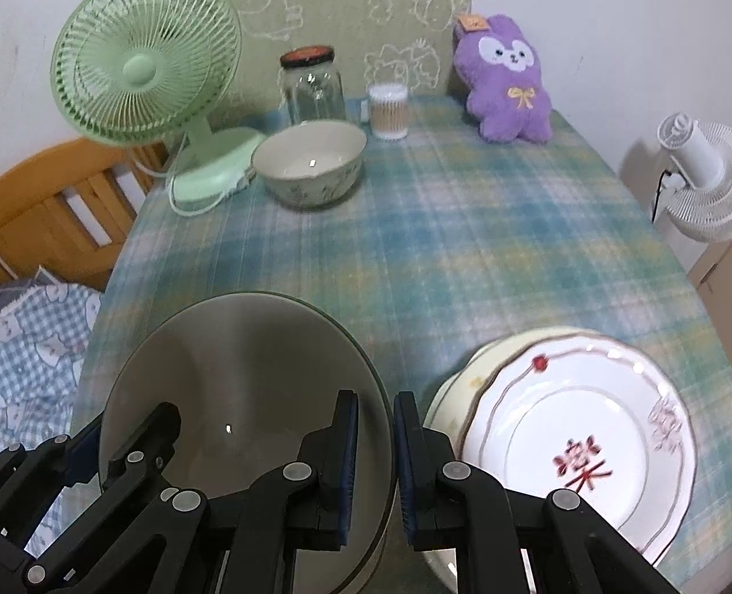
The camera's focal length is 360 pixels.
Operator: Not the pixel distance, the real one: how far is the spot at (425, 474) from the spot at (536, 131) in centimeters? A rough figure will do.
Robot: 52
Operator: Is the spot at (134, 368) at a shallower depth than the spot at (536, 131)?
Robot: Yes
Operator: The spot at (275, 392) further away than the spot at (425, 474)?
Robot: Yes
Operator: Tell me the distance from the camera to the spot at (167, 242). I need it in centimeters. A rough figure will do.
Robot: 39
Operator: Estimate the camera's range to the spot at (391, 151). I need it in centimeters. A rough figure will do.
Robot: 45
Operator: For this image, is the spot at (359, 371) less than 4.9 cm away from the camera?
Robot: No
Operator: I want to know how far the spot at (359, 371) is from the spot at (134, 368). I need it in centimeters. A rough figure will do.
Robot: 10
